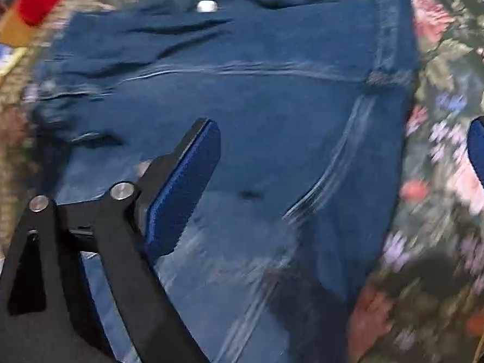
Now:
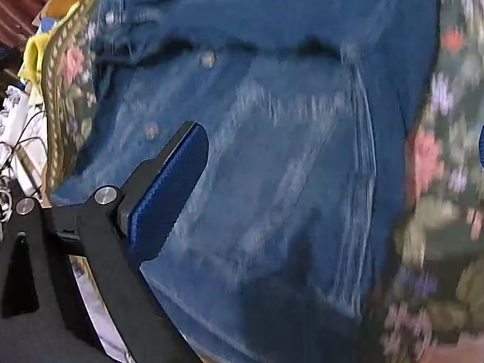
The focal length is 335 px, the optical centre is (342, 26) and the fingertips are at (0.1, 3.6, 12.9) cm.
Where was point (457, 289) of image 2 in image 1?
out of view
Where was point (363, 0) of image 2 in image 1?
[316, 145]
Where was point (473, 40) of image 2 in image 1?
[439, 190]
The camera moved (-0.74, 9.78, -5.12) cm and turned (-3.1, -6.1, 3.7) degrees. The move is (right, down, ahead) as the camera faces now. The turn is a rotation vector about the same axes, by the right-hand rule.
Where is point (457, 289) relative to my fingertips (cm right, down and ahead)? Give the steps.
Same point in image 1: out of view, so can't triangulate
Depth ~ 15.0 cm
Right of the camera ~ 7.1 cm
Down from the camera ~ 16.3 cm
Offset = (right, down, depth) - fingertips = (7.1, 16.3, 15.0) - (0.1, 3.6, 12.9) = (7.0, 12.7, 2.1) cm
Between the fingers? no
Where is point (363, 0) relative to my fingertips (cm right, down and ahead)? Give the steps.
Same point in image 1: (316, 145)
Lens distortion: small
Corrected for the turn = (316, 145) rotated by (3.1, 6.1, -3.7) degrees = (359, 125)
Shift in y = 125 - 0 = 125 px
Pixels from centre = 125 - 26 = 99 px
Depth = (focal length * move down - pixels from centre * move ahead) / shift = (335 * 9.78 - 99 * (-5.12)) / 125 = (3276.3 - (-506.88)) / 125 = 3783.18 / 125 = 30.3 cm
Right of the camera = (x - centre x) * depth / focal length = (363 - 342) * 30.3 / 335 = 1.9 cm
Down from the camera = (y - centre y) * depth / focal length = (0 - 26) * 30.3 / 335 = -2.4 cm
Offset = (right, down, depth) - fingertips = (1.9, -2.4, 30.3) - (0.1, 3.6, 12.9) = (1.8, -6.0, 17.4) cm
Between the fingers? no
